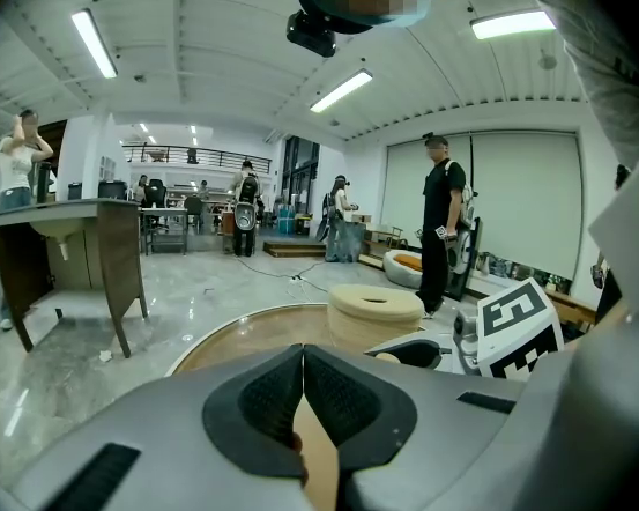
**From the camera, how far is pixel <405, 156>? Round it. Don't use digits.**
Three hundred twenty-nine centimetres

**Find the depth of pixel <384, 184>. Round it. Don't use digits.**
Three hundred seventy-two centimetres

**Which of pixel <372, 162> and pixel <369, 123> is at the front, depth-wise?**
Pixel <369, 123>

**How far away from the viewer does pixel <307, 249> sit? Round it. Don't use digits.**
Three hundred thirty-three centimetres

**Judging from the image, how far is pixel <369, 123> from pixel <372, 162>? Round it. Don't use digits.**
Eighty-eight centimetres

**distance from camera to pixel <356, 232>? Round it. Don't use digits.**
Three hundred twenty-three centimetres

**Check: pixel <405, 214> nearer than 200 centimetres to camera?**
Nope

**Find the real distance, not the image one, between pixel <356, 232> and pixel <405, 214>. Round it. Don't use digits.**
One hundred twenty-one centimetres

